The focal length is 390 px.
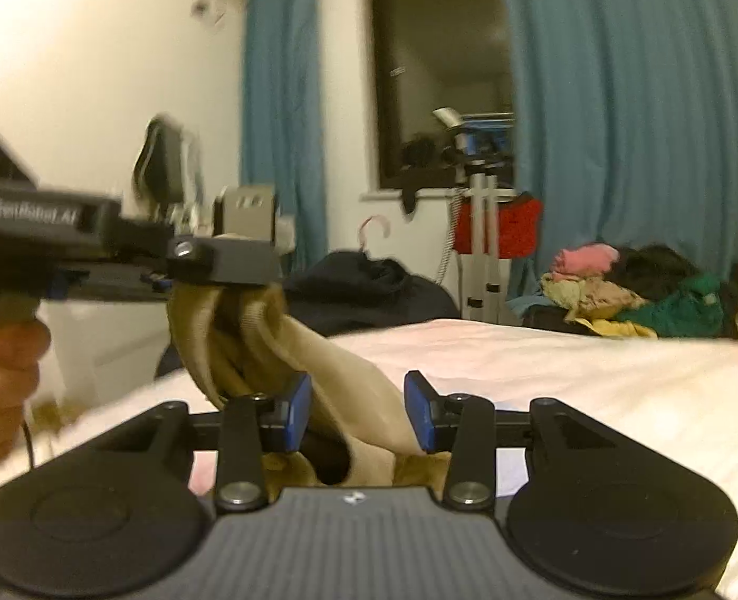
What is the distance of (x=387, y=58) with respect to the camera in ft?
5.799

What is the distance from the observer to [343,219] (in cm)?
204.0

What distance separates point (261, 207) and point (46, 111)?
1044 millimetres

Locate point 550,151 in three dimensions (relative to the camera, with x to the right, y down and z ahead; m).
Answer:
(0.709, -0.570, 1.328)

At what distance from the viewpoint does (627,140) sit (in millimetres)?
1181

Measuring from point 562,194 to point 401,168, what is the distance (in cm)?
86.0

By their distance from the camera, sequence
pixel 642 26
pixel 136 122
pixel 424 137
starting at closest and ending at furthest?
pixel 642 26 < pixel 136 122 < pixel 424 137

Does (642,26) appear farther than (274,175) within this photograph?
No

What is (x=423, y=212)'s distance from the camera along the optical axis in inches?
71.42

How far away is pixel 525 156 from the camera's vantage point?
4.506ft

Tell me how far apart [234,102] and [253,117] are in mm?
164

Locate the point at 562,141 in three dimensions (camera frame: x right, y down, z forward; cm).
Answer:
(75.2, -60.6, 129.7)

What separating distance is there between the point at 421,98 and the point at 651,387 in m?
1.755

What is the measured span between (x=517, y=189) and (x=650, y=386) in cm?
117.8

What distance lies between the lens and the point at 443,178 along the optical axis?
1758mm

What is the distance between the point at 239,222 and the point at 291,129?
31.82 inches

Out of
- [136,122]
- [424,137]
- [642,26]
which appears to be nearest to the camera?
[642,26]

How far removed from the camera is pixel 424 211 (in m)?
1.814

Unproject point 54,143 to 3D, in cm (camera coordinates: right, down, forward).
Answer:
(-122.0, -60.0, 106.7)

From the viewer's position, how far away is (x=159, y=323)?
3.979 feet

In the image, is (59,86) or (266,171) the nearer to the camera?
(59,86)

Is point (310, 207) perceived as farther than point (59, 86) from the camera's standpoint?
Yes

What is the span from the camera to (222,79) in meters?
1.855
